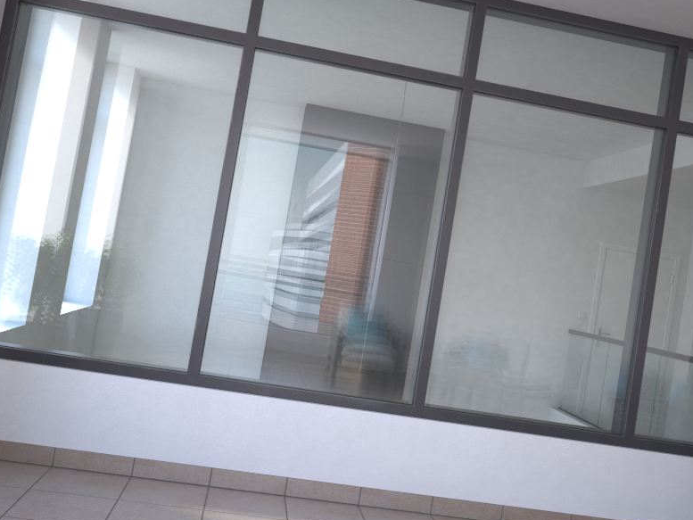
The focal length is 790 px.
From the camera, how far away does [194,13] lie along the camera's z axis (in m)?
4.25

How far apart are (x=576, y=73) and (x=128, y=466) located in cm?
327

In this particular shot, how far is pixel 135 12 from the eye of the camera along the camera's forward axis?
4195 mm

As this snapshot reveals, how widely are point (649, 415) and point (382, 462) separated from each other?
5.19ft

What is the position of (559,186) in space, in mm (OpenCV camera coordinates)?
(1218, -418, 4487)

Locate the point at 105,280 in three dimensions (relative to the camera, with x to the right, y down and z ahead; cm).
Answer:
(-127, 11, 419)

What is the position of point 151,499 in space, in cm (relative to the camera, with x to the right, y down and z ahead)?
(-93, 114, 383)

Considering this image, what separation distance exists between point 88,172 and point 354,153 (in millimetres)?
1418

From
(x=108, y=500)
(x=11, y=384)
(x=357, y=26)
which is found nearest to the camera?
(x=108, y=500)

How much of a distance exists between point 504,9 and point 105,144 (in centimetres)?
233

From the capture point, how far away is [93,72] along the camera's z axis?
4.19 meters

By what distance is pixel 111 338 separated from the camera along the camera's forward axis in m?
4.20

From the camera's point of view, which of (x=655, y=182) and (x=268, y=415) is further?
(x=655, y=182)

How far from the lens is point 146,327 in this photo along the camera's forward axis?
4218mm

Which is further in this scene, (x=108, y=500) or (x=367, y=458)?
(x=367, y=458)

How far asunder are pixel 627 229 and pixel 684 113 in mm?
773

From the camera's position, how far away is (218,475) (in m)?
4.19

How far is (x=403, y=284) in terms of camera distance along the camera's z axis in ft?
14.4

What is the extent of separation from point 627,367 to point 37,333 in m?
3.25

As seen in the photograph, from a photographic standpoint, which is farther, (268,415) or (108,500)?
(268,415)

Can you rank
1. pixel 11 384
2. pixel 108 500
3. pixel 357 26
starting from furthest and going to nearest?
pixel 357 26 → pixel 11 384 → pixel 108 500

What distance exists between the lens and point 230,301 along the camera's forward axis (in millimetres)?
4269

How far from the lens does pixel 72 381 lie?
4113 mm
